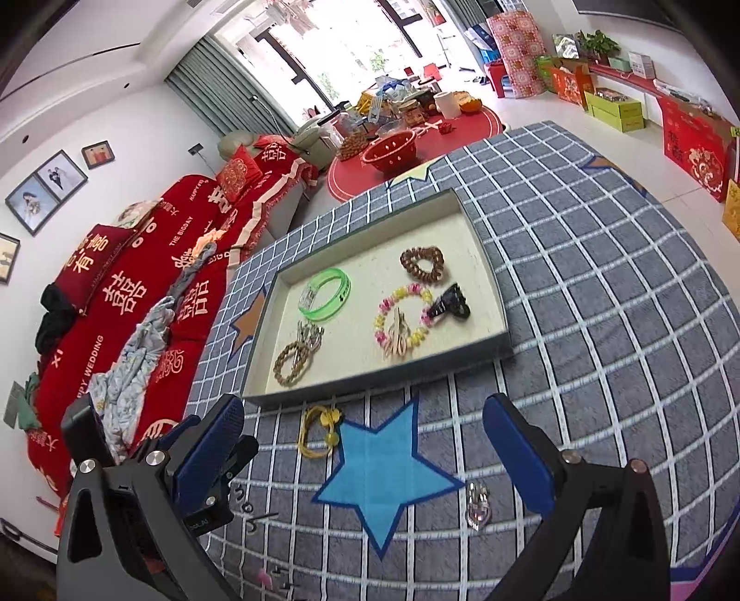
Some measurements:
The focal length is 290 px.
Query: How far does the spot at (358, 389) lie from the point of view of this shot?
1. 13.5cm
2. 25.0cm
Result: 2
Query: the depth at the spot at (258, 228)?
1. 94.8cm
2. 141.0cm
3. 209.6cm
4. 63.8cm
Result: 2
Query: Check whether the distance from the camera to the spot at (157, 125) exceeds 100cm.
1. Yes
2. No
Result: 1
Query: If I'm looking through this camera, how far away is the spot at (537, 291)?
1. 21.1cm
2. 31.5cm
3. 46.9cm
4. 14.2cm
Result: 1
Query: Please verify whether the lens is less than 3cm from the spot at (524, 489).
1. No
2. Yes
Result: 1
